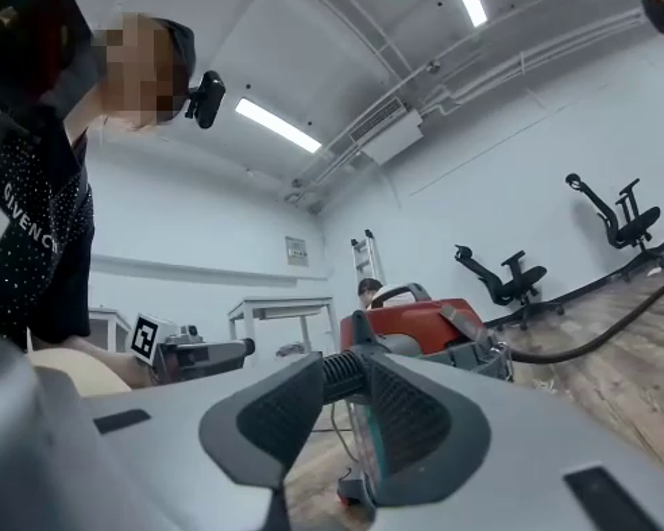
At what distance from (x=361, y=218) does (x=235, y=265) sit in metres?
2.374

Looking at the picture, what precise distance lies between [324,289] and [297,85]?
3579 millimetres

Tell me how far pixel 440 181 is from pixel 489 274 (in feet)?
5.288

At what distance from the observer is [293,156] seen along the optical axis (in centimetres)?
348.6

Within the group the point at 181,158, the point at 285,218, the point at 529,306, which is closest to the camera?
the point at 529,306

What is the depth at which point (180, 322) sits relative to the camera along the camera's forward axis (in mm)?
2287

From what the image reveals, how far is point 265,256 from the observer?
3.447m

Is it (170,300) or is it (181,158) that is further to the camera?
(181,158)

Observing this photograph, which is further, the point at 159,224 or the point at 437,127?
the point at 437,127

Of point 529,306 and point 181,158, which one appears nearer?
point 529,306

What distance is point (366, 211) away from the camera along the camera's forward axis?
373.6cm

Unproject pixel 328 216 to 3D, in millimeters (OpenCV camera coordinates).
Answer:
(-81, -1090, 4493)

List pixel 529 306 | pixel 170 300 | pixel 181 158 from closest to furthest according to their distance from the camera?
1. pixel 529 306
2. pixel 170 300
3. pixel 181 158

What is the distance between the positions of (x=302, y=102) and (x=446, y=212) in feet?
9.027

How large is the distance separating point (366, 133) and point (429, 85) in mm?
1285

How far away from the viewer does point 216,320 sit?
2611 mm

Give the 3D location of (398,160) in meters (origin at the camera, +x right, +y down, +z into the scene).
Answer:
(1.183, -1.894, 3.288)

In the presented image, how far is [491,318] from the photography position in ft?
6.851

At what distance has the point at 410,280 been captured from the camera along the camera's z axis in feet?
9.740

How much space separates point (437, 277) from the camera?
2.672m

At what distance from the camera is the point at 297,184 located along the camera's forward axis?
3.540 m

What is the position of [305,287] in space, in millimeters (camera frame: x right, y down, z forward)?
(-501, 410, 3854)

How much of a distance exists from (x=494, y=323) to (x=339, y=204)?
353.8 centimetres
